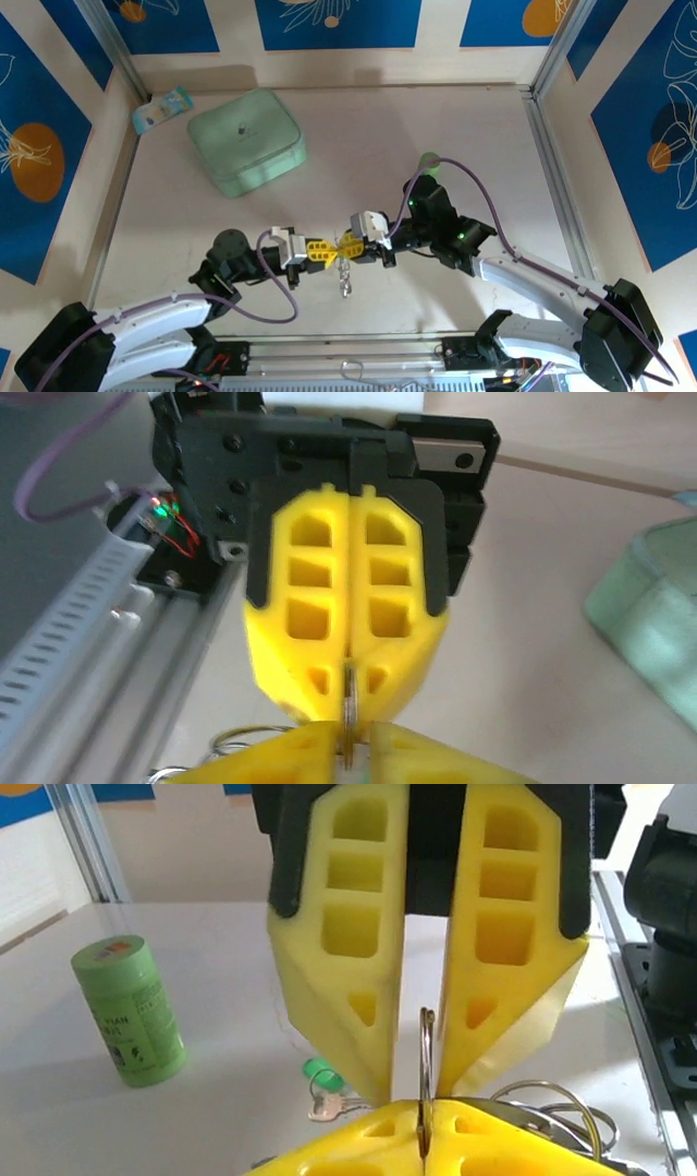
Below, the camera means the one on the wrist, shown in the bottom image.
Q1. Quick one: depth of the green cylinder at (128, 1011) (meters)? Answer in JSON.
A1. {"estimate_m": 0.372}

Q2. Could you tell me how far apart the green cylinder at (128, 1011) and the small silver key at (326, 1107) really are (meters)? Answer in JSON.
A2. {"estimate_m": 0.156}

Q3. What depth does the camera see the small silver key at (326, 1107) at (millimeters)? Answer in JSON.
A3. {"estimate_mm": 368}

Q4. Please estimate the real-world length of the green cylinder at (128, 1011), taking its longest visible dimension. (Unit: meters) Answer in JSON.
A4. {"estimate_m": 0.116}

